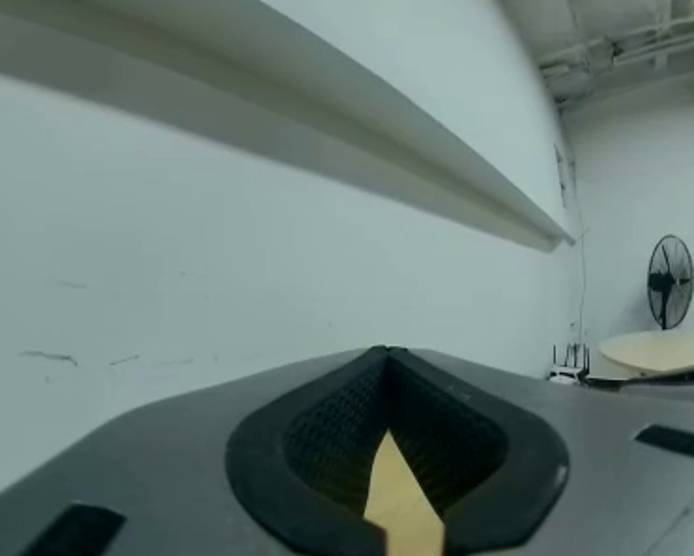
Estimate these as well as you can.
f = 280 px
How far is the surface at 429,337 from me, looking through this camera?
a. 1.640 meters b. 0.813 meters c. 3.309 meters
b.
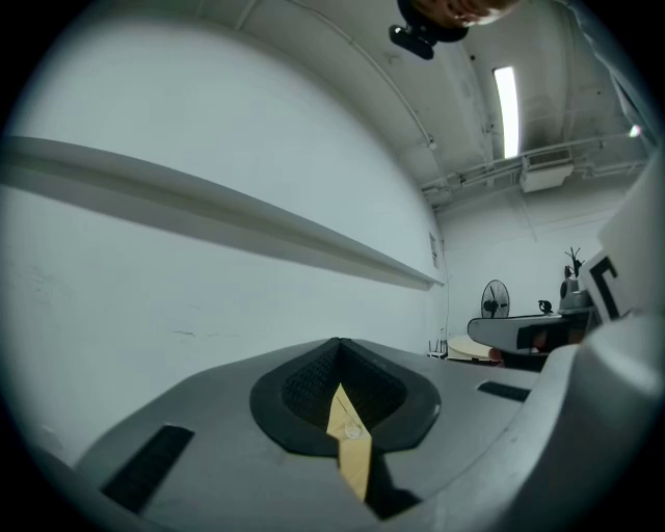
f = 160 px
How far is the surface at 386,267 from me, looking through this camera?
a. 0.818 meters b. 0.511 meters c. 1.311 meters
c.
